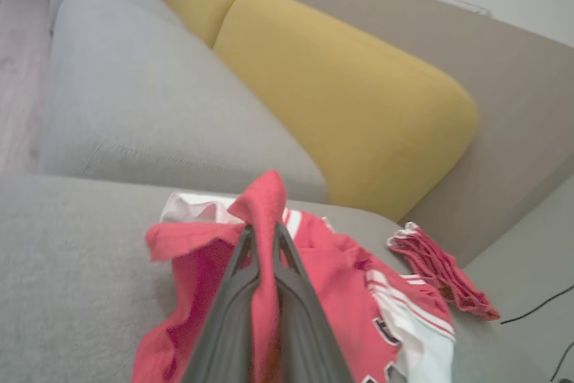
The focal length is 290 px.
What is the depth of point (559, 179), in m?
0.72
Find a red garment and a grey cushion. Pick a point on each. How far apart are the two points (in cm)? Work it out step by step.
Red garment: pixel (433, 262), depth: about 41.1 cm
Grey cushion: pixel (157, 120), depth: about 46.8 cm
Gap across the image: about 47.1 cm
Depth gap = 46.8 - 41.1 = 5.7 cm
Total distance = sqrt(gap across the image^2 + depth gap^2) = sqrt(47.1^2 + 5.7^2) = 47.4 cm
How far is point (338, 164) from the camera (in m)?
0.76
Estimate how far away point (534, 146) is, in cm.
68.5
